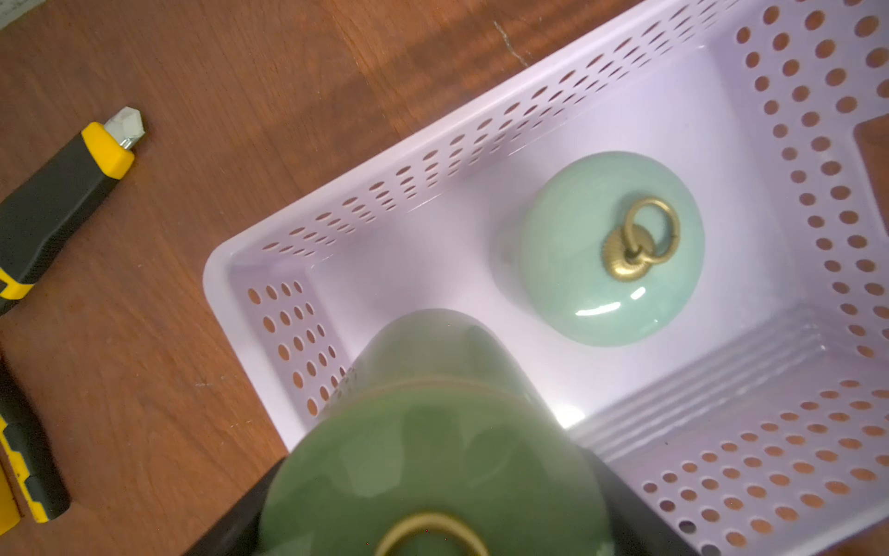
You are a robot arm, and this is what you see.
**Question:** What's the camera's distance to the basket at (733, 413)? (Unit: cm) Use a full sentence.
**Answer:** From the lens, the basket at (733, 413) is about 22.4 cm away.

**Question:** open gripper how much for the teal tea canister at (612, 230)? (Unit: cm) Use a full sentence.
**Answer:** A grasp on the teal tea canister at (612, 230) requires a jaw opening of about 8.2 cm.

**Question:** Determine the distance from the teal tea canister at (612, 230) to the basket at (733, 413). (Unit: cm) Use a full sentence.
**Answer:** The distance of the teal tea canister at (612, 230) from the basket at (733, 413) is about 20.0 cm.

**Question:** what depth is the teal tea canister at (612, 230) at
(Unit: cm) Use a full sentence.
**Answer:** From the lens, the teal tea canister at (612, 230) is about 13.1 cm away.

